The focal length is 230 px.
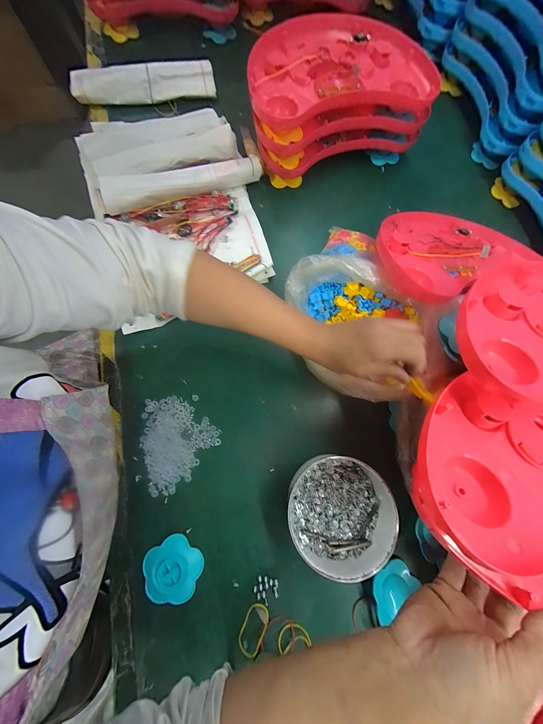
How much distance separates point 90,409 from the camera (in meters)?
0.233

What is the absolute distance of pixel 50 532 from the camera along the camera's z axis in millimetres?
189

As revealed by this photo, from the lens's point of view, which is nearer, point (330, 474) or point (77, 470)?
point (77, 470)

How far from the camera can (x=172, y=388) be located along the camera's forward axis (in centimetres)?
37.9

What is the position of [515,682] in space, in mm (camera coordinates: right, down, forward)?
(165, 217, 156)

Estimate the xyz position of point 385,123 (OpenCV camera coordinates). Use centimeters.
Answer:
(21.1, -44.2, 42.9)

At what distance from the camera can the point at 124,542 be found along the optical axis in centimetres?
32.1

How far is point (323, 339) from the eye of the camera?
0.909 ft

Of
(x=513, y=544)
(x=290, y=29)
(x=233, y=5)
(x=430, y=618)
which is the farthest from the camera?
(x=233, y=5)

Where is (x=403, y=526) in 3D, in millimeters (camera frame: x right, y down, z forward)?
(204, 253, 356)

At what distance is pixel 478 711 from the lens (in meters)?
0.155

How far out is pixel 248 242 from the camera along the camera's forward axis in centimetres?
43.3

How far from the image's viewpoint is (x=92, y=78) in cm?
49.4

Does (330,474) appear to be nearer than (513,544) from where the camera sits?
No

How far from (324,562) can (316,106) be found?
0.686 metres

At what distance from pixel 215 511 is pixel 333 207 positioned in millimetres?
598

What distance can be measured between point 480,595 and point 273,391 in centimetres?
31.4

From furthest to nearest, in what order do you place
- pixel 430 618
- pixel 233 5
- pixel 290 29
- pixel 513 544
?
pixel 233 5, pixel 290 29, pixel 430 618, pixel 513 544

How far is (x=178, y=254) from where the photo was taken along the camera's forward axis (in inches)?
9.79

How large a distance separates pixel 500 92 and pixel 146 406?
886mm

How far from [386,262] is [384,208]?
0.258m

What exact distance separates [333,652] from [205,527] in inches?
7.94

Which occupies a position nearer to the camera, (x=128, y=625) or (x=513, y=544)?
(x=513, y=544)
